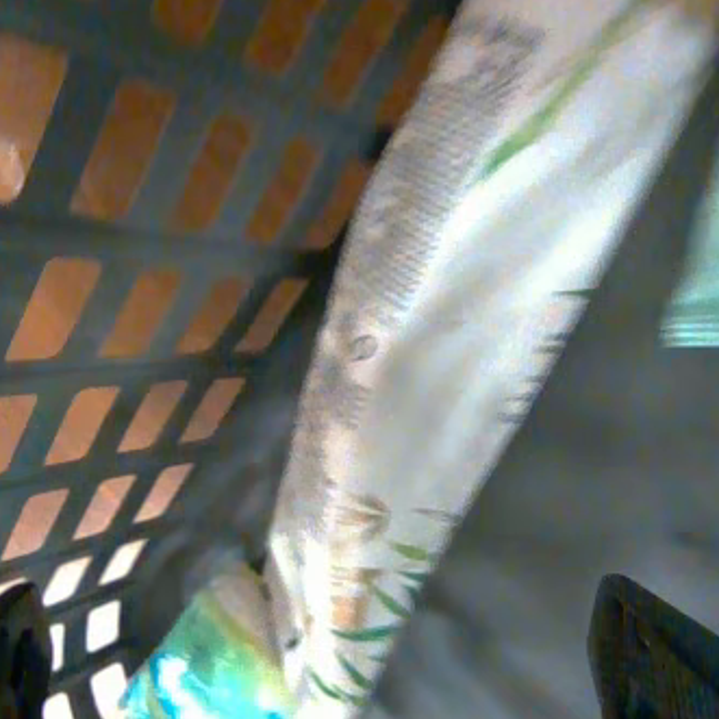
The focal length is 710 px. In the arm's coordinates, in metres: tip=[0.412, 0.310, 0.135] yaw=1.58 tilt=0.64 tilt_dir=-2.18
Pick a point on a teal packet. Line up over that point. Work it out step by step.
Teal packet: pixel (205, 702)
Going straight down, the gripper lands at: (536, 463)
Offset right in the picture ≈ -0.086 m
Offset up in the picture ≈ -0.078 m
Picture right, in the arm's axes = (cos(yaw), sin(yaw)) = (cos(1.58), sin(1.58)) = (-0.009, 1.000)
Picture up, in the arm's axes = (-sin(yaw), cos(yaw)) = (-1.000, -0.009)
Move = offset right * picture right + offset up * picture up = -0.086 * (-0.009, 1.000) + (-0.078) * (-1.000, -0.009) = (0.079, -0.085) m
New position = tip + move = (0.412, 0.310) + (0.079, -0.085) = (0.491, 0.225) m
Distance to move = sqrt(0.079^2 + (-0.085)^2) = 0.116 m
Already lined up (within 0.02 m)? 0.116 >= 0.02, so no
